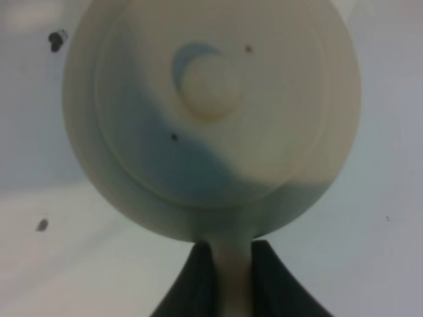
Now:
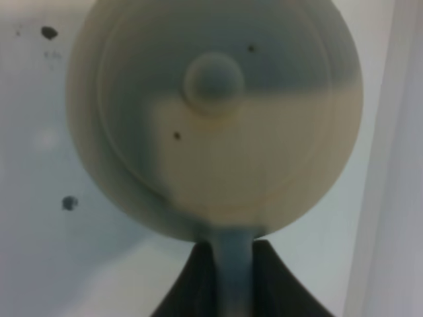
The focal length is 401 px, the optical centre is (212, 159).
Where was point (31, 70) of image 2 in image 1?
out of view
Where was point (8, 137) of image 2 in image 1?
out of view
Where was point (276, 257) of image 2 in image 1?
on the gripper
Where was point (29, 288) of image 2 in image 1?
out of view
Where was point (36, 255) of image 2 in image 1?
out of view
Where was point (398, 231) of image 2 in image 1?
hidden
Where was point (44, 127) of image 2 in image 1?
out of view
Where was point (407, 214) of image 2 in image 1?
hidden
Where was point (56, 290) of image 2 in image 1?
out of view
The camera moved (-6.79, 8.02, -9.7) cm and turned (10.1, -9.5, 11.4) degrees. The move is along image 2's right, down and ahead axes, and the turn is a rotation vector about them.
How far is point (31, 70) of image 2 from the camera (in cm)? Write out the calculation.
In image 1: out of view, so can't triangulate
Depth by eye ~ 18.7 cm
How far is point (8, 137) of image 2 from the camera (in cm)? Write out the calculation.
In image 1: out of view, so can't triangulate
Depth by eye ~ 18.7 cm
